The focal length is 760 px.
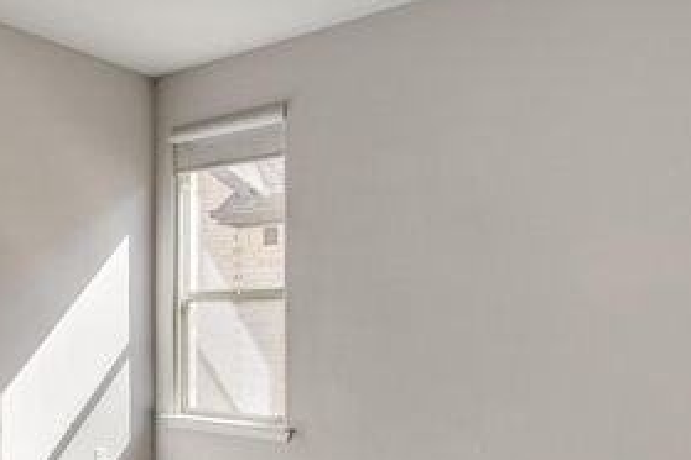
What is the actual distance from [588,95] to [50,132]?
2.58 meters

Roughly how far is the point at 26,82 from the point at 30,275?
0.98m

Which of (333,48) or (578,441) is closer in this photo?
(578,441)

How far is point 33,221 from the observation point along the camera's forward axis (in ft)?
12.4

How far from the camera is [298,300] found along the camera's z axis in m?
3.89

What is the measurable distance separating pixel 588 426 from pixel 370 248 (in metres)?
1.25

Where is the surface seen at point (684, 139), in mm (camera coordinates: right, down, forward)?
(1211, -312, 3000)

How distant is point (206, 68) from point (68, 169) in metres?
0.99

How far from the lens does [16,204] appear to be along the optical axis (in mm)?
3696

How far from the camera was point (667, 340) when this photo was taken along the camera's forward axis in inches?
116

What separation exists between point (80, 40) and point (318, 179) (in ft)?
4.78

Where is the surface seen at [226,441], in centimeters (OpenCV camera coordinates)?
(-66, 117, 405)

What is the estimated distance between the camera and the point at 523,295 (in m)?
3.26

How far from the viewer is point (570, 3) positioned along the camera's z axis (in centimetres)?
329

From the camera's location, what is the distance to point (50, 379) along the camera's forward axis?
3760 mm

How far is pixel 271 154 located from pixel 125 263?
107cm

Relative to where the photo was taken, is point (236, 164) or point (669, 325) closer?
point (669, 325)

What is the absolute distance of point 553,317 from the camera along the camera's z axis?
10.4 ft

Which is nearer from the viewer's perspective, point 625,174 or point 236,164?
point 625,174

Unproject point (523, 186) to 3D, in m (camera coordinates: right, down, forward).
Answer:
(0.72, -0.17, 3.32)

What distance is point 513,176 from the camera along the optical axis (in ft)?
11.0
